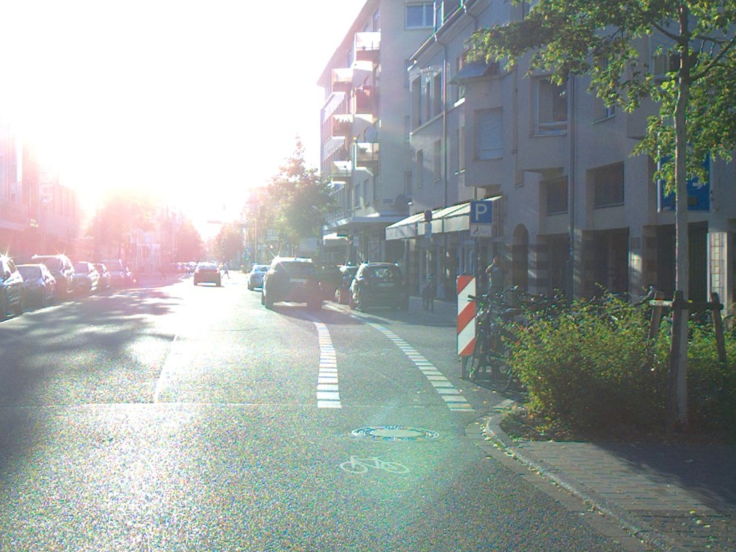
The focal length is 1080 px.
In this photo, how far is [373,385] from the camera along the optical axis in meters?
13.4

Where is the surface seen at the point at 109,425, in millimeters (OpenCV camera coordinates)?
(-2395, 1325, 9853)

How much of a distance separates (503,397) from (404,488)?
17.2 ft

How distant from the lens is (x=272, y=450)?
873cm

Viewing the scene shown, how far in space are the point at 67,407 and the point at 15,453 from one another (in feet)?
8.69

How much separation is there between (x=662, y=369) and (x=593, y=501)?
405cm

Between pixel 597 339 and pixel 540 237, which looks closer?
pixel 597 339

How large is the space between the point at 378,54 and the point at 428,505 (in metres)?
56.8

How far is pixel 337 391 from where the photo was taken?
12676mm

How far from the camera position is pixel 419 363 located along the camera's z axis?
16569 millimetres

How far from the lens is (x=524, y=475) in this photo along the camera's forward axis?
8.01 m

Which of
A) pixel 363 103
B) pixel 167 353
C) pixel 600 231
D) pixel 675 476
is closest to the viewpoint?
pixel 675 476

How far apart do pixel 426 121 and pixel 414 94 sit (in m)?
4.00

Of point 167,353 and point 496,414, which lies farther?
point 167,353

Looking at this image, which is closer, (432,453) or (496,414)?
(432,453)

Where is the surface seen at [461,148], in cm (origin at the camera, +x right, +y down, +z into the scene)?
(360, -473, 4228)

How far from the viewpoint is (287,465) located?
8.18 metres

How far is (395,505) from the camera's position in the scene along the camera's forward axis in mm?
6890

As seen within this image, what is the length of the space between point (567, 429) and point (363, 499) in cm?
357

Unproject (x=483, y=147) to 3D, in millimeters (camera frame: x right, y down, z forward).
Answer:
(3946, -4209, 37331)

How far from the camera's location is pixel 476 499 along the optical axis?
707cm

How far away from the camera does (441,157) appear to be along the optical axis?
156 feet

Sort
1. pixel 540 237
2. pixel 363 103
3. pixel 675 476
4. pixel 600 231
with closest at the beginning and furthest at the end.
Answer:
pixel 675 476 → pixel 600 231 → pixel 540 237 → pixel 363 103
